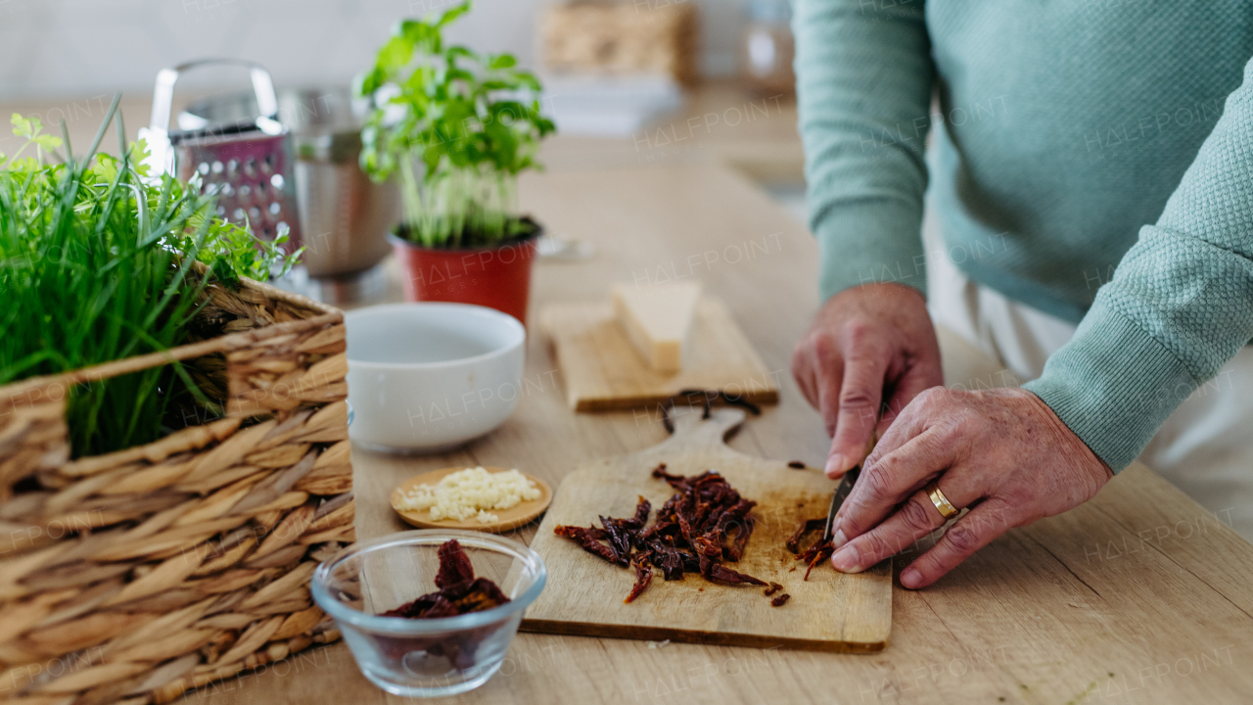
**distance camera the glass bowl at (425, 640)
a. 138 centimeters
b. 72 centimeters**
b

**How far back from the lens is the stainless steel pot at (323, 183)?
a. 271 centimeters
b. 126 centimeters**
b

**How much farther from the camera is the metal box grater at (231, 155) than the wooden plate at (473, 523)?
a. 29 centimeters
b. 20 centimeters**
b

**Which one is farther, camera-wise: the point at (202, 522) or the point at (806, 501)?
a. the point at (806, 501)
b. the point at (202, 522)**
a

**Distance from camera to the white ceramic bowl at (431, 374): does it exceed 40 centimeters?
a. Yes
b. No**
a

